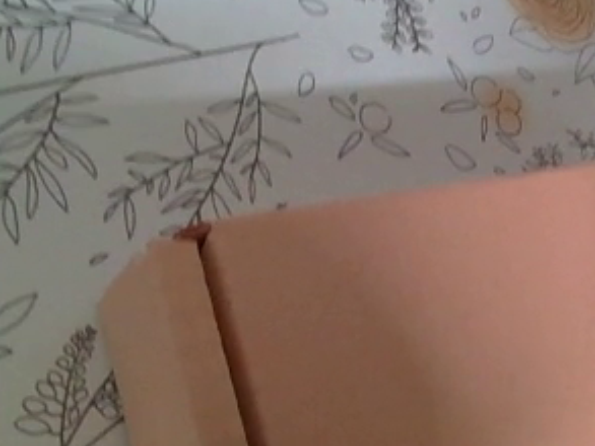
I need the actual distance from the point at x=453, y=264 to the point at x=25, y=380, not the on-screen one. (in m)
0.070 m

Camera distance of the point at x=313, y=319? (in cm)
11.1 cm

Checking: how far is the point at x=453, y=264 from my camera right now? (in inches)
4.9 in

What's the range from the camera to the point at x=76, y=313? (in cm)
14.0 cm

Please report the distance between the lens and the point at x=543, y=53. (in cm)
21.4 cm

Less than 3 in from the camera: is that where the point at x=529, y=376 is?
no

